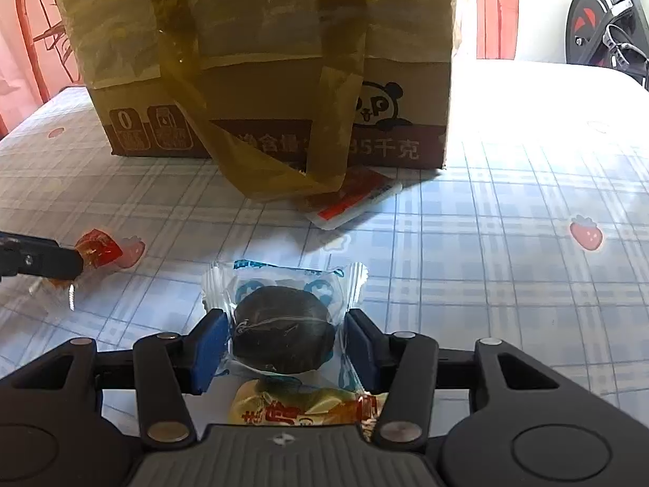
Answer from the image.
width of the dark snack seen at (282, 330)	35 mm
